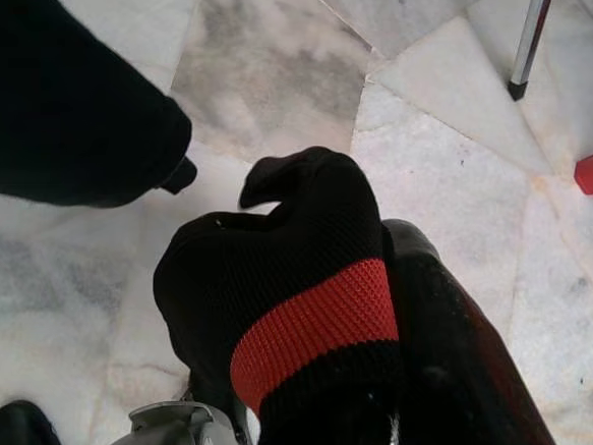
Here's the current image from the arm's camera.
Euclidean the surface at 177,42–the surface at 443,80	44.1 centimetres
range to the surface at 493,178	68.0 centimetres
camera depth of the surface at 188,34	63.4 centimetres
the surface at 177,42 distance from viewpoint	62.8 centimetres
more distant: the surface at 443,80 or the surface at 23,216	The surface at 443,80
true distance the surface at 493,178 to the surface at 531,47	21.5 centimetres
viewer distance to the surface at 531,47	64.7 centimetres
